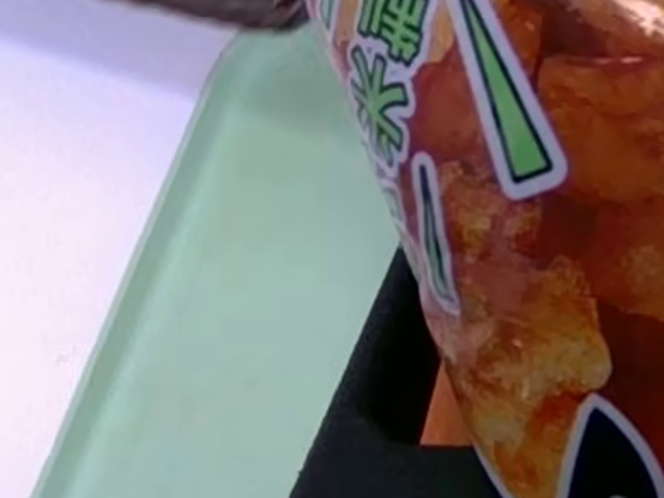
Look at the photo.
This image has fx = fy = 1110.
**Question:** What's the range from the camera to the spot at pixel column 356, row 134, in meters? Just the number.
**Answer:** 0.401

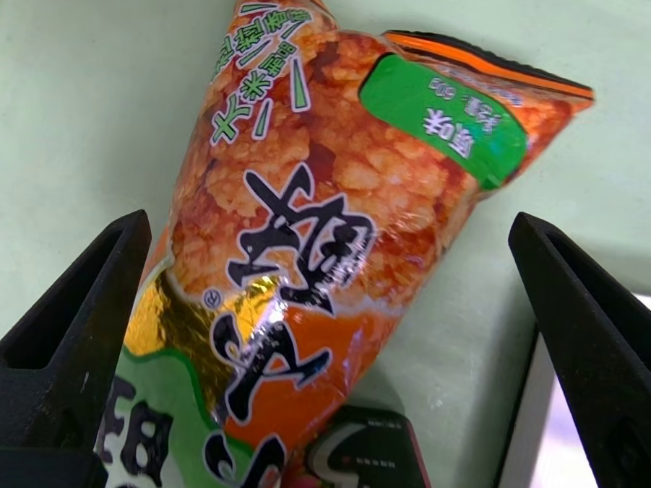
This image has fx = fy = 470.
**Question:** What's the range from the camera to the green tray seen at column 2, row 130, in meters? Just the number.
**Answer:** 0.156

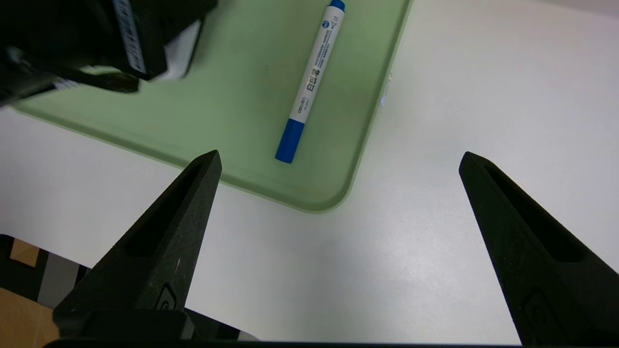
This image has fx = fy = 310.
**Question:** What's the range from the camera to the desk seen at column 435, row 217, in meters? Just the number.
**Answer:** 0.279

